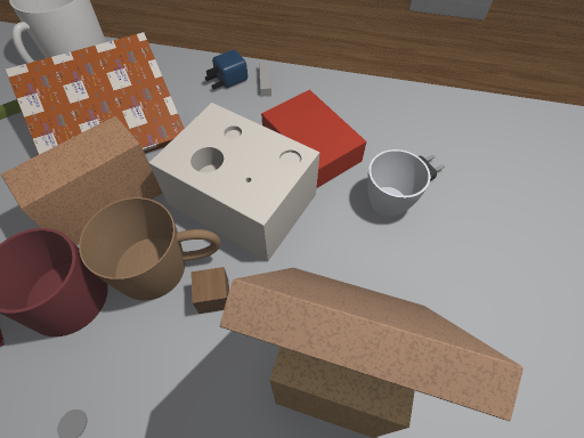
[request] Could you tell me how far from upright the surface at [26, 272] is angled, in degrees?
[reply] 0 deg
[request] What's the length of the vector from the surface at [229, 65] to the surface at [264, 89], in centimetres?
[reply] 6 cm
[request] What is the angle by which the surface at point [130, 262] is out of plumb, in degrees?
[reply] 90 deg
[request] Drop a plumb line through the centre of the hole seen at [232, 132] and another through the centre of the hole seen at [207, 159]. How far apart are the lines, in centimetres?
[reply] 5 cm
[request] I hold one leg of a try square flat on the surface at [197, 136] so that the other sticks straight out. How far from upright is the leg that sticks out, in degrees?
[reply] 0 deg
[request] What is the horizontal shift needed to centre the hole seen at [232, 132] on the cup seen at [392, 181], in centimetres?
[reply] 19 cm
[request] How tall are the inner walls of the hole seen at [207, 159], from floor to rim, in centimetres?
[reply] 3 cm
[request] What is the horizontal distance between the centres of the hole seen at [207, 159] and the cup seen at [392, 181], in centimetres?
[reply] 21 cm
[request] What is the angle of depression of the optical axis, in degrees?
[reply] 58 deg
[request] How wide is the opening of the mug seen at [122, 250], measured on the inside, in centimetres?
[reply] 9 cm
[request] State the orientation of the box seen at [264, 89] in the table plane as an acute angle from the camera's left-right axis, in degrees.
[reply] 86 deg
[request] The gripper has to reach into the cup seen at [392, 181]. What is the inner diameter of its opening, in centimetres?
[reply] 6 cm
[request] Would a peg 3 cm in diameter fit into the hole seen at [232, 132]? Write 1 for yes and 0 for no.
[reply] 0
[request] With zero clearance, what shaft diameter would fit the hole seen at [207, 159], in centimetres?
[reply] 4 cm
